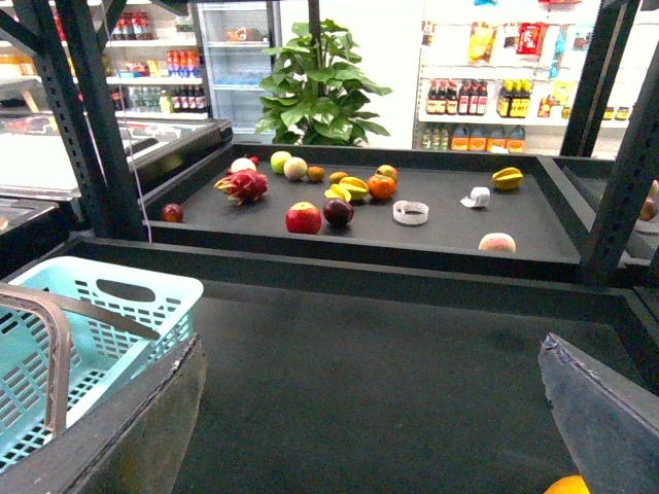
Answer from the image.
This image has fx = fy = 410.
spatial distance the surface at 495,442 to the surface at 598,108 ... 153.5 cm
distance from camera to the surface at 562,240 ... 104.9 cm
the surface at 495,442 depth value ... 58.0 cm
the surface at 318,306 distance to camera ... 84.2 cm
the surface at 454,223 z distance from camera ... 114.1 cm
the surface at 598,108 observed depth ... 158.3 cm
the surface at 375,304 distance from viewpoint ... 84.4 cm
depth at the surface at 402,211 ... 118.1 cm
